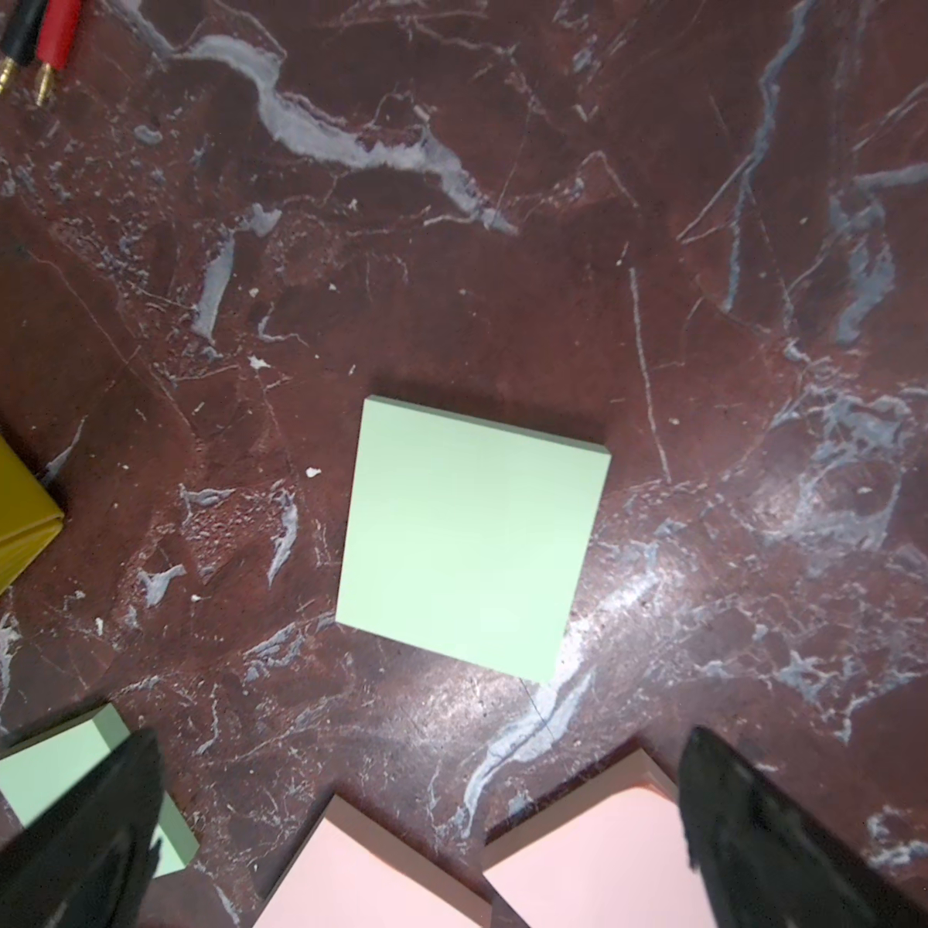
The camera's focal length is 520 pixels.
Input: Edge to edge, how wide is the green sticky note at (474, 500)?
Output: 77mm
